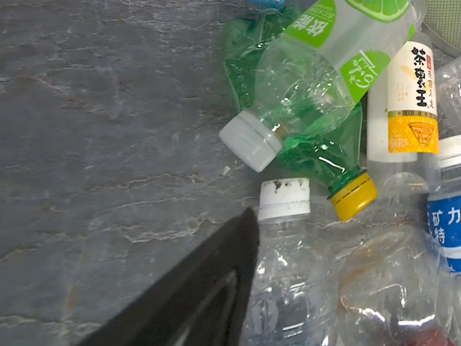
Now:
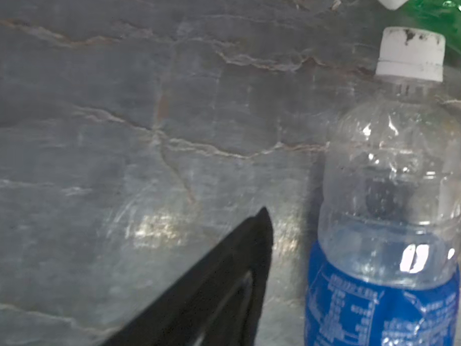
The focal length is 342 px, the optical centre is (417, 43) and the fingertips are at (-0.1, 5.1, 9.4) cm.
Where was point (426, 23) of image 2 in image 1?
[295, 170]
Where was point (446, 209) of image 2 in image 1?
[313, 311]
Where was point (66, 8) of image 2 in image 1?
out of view
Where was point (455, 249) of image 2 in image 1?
[330, 342]
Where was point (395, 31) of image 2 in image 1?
[267, 184]
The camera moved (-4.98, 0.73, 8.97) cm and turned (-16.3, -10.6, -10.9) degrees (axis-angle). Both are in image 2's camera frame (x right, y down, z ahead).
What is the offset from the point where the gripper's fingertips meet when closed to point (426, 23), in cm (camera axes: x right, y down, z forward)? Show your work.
Match in image 1: (295, 170)
Lens distortion: small
Corrected for the turn = (295, 170) rotated by (16.3, 10.6, 10.9) degrees = (356, 47)
Parallax in x = 356 - 426 = -70 px
Pixels from centre = 356 - 417 = -61 px
Depth = (focal length × move right - pixels from centre × move ahead) / parallax = (342 × (-4.98) - (-61) × 8.97) / (-70) = (-1703.16 - (-547.17)) / (-70) = -1155.99 / (-70) = 16.5 cm
Right of the camera = (x - centre x) × depth / focal length = (426 - 417) × 16.5 / 342 = 0.4 cm
Down from the camera = (y - centre y) × depth / focal length = (23 - 43) × 16.5 / 342 = -1.0 cm
From the fingertips = (right, down, depth) - fingertips = (0.4, -1.0, 16.5) - (-0.1, 5.1, 9.4) = (0.5, -6.1, 7.1) cm
Is that point where the fingertips would close? no
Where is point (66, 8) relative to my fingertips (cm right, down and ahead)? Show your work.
Match in image 1: out of view, so can't triangulate
Depth by eye ≈ 13.9 cm
Right of the camera = (x - centre x) × depth / focal length = (66 - 417) × 13.9 / 342 = -14.3 cm
Down from the camera = (y - centre y) × depth / focal length = (8 - 43) × 13.9 / 342 = -1.4 cm
From the fingertips = (right, down, depth) - fingertips = (-14.3, -1.4, 13.9) - (-0.1, 5.1, 9.4) = (-14.2, -6.5, 4.5) cm
Is that point where the fingertips would close? no
